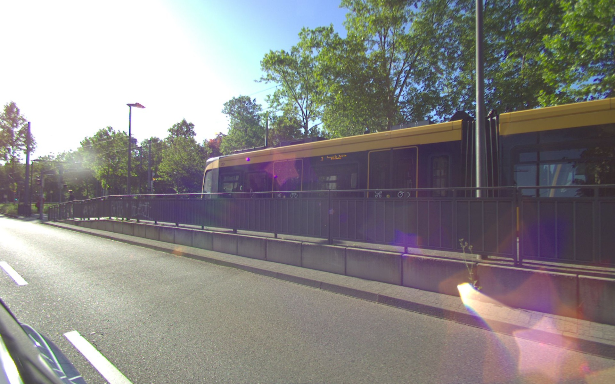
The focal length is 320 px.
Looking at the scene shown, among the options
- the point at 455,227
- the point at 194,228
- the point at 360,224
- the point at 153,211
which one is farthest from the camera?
the point at 153,211

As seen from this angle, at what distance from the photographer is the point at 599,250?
3.37 metres

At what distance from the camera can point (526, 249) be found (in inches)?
148

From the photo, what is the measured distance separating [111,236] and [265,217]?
24.5 feet

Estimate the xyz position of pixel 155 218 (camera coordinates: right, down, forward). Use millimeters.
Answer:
(-4801, 882, 10419)

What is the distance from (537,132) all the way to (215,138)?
2706 inches

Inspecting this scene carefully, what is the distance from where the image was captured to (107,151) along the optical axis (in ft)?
151

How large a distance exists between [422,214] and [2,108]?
53.7m

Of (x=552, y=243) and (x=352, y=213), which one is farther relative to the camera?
(x=352, y=213)

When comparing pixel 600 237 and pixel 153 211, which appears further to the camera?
pixel 153 211

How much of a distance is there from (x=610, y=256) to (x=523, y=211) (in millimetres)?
863

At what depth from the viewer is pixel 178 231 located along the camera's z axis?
896cm

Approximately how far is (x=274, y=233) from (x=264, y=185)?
5540 mm

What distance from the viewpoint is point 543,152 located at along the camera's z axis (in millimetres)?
8480

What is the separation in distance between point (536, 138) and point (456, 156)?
165cm

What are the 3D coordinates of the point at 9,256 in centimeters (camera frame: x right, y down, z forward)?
(-745, 162, 812)

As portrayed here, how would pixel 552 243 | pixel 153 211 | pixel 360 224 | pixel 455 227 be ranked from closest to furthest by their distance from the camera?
pixel 552 243 → pixel 455 227 → pixel 360 224 → pixel 153 211

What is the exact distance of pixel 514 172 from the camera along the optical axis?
6961mm

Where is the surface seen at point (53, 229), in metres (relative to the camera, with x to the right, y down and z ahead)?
(-12.08, 1.82, 15.49)

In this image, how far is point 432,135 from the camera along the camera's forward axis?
8.24 metres

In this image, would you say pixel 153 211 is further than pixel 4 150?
No

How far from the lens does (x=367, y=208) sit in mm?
5267

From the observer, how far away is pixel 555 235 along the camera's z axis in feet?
11.9
